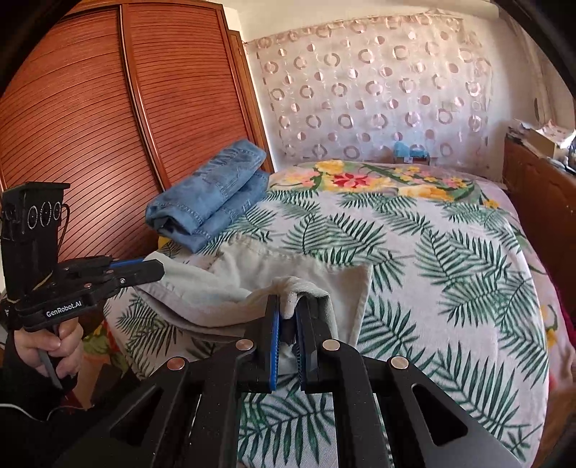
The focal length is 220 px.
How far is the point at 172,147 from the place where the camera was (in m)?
0.850

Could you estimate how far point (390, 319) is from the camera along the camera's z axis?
0.689 feet

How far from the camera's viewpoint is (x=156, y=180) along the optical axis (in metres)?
0.827

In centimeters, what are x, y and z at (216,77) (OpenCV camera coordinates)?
(-37.5, -94.2, 95.3)

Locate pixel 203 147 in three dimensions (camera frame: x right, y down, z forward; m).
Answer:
(-0.403, -0.499, 1.000)

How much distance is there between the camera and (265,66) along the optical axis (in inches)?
67.59

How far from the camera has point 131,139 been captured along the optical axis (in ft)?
2.233

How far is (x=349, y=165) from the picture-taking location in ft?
4.440

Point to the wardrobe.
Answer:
[90,126]

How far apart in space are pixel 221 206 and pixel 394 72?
6.197 feet

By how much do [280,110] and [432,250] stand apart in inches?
87.08

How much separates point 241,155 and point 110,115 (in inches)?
25.18

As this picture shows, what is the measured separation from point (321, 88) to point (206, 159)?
137.6 cm

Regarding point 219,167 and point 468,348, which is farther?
point 219,167

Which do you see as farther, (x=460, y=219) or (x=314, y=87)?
(x=314, y=87)

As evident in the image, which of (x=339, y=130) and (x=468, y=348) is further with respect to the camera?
(x=339, y=130)

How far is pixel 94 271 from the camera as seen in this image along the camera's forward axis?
140 mm

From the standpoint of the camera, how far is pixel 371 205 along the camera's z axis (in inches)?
15.85
